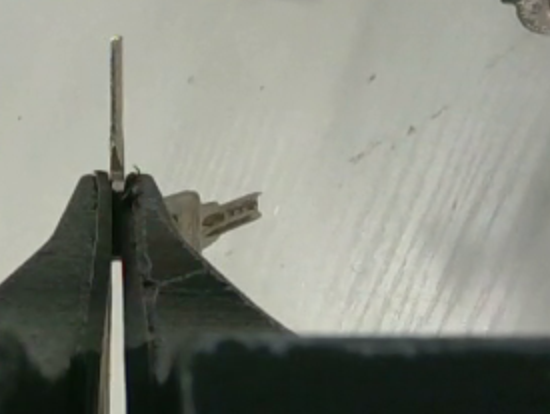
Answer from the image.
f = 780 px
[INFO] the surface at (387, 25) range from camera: 243mm
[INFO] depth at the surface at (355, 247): 245mm
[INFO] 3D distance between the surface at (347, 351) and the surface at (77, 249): 71mm
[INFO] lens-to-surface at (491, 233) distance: 224mm
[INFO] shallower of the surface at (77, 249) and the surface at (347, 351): the surface at (347, 351)
